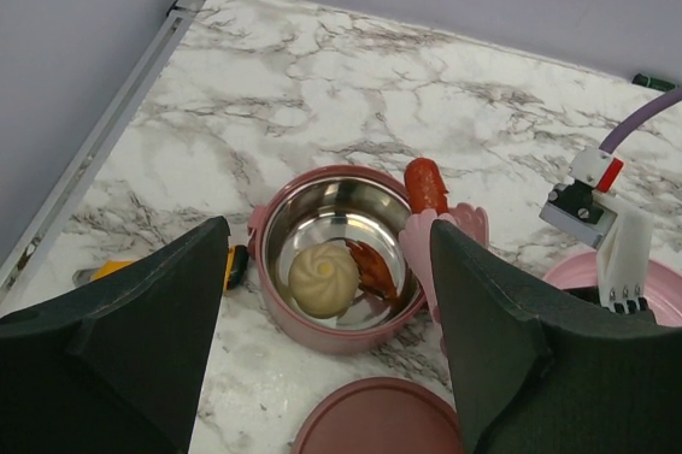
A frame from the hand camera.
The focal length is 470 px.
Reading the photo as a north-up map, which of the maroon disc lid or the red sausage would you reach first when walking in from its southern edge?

the maroon disc lid

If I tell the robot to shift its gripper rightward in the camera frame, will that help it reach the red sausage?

yes

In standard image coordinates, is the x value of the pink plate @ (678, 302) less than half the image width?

no

